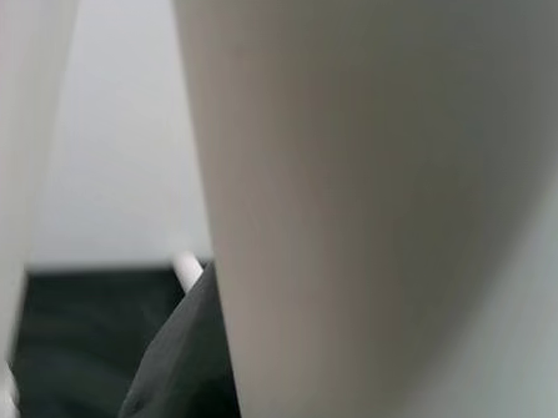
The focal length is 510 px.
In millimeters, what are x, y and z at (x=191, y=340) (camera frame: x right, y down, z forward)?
(-11, 17, 67)

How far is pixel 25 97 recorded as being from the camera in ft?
1.13

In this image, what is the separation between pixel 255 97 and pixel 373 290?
0.02 m

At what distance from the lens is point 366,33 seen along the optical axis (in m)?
0.04

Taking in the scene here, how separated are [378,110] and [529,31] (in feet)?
0.05

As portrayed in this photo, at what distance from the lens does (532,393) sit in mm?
58

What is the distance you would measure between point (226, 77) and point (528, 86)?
0.094 ft

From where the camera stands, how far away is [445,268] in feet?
0.17

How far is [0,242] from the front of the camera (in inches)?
15.21

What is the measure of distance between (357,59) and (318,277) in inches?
0.88

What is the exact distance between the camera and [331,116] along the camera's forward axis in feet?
0.15

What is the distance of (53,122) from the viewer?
36.4 centimetres

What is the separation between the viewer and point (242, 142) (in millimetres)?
53

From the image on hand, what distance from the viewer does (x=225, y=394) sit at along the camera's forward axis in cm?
6.5

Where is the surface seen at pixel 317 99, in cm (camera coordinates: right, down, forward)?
(0.4, -1.0, 4.7)

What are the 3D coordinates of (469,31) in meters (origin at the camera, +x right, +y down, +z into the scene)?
(0.017, -0.015, 0.043)

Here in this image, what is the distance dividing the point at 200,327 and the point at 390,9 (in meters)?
0.05
